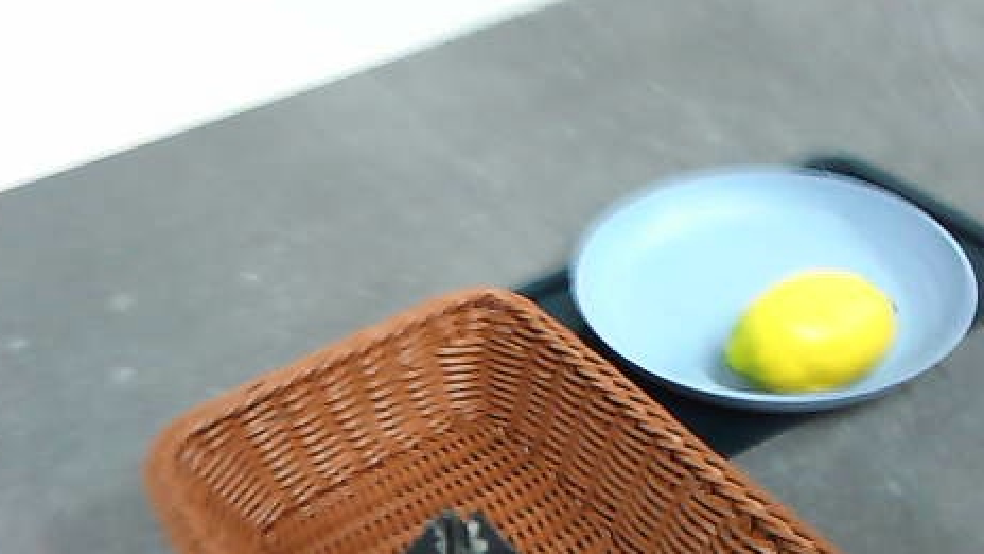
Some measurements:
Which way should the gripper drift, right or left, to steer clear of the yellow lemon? Left.
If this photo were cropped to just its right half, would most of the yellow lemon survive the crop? Yes.
